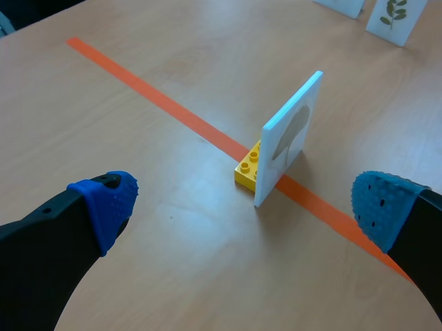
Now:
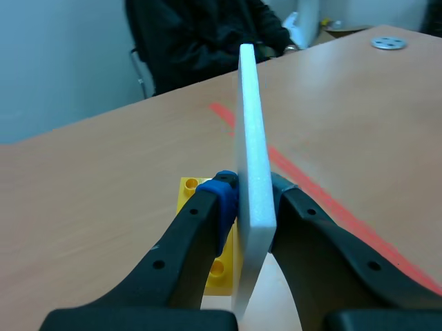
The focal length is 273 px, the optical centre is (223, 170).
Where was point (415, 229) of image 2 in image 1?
[246, 117]
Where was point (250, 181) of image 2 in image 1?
moved
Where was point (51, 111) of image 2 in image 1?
out of view
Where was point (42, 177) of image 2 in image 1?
out of view
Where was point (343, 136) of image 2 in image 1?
[191, 48]
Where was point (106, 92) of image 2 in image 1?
out of view
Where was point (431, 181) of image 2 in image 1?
[263, 74]
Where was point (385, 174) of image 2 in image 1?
[226, 75]
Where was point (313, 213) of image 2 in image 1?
on the gripper
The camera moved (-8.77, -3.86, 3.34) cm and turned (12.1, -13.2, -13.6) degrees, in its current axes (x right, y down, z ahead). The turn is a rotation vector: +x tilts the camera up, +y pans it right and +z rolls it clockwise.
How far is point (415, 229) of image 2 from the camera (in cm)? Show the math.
Match in image 1: (246, 117)
Lens distortion: small
With the camera's turn undone = (246, 117) rotated by (-12.1, 13.2, 13.6) degrees = (316, 189)
Parallax in x = 316 - 415 = -99 px
Pixels from centre = 316 - 223 = 93 px
Depth = (focal length * move right - pixels from centre * move ahead) / parallax = (273 * (-8.77) - 93 * 3.34) / (-99) = (-2394.21 - 310.62) / (-99) = -2704.83 / (-99) = 27.3 cm
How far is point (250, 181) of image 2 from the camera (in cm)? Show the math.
Match in image 1: it moved, so can't triangulate
Estimated depth ~ 8.9 cm
